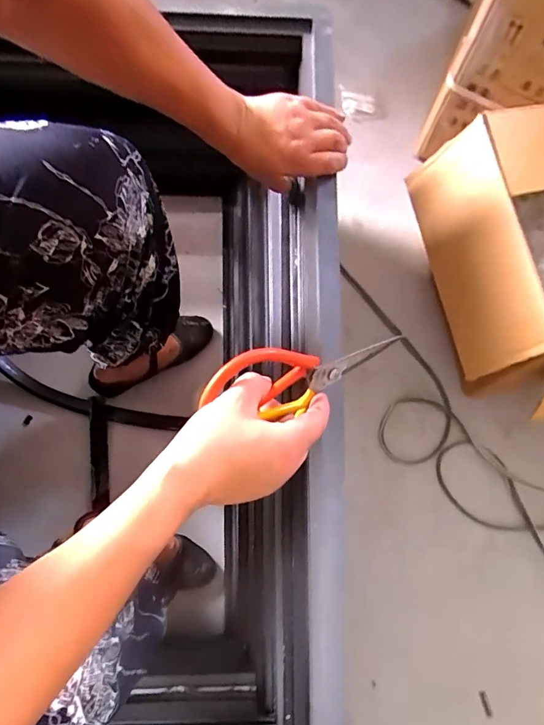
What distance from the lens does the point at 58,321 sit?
483mm

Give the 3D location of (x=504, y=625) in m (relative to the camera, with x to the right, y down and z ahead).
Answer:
(0.435, 0.500, 0.742)

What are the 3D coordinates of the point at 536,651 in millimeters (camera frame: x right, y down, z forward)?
(485, 537, 718)

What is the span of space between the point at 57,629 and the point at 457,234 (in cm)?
79.4

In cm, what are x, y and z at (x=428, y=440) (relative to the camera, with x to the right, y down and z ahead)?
(30.7, 16.9, 85.4)

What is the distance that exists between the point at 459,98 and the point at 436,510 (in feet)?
2.59

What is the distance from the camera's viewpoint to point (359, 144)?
1.21m

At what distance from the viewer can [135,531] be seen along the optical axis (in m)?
0.24

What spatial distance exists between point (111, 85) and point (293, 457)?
35.7 cm

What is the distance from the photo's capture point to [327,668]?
0.39 meters

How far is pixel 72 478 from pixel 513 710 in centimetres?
91.3

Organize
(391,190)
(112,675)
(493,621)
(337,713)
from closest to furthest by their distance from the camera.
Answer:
(112,675), (337,713), (493,621), (391,190)

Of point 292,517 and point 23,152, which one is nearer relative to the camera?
point 23,152

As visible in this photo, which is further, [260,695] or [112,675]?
[260,695]

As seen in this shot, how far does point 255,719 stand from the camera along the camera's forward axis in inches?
17.83

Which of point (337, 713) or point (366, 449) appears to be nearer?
point (337, 713)

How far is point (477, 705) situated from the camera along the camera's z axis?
685 mm

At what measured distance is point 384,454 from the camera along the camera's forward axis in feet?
2.82

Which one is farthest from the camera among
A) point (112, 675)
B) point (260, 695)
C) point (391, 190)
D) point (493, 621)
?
point (391, 190)

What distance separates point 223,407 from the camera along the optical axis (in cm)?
29.1

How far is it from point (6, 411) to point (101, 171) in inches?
24.38

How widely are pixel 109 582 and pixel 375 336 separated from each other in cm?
77.5

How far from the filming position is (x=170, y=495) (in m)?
0.25
